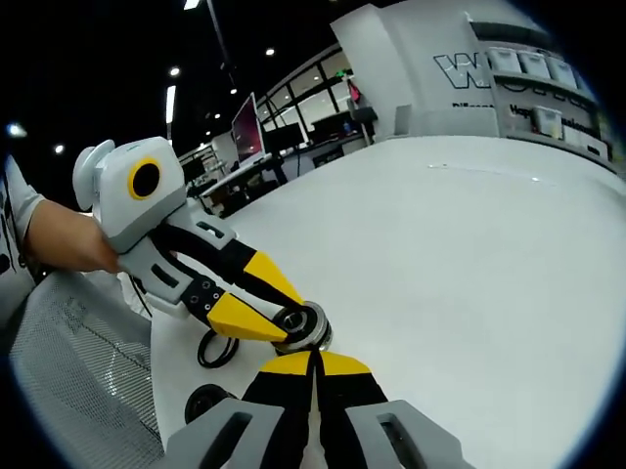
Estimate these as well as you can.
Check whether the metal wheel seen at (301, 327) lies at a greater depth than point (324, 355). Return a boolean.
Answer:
True
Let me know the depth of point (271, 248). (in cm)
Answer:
28.5
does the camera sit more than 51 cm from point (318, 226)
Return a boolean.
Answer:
False
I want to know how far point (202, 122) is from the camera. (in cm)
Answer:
361.2
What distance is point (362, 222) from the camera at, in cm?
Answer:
25.9
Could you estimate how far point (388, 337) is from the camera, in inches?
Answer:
4.6
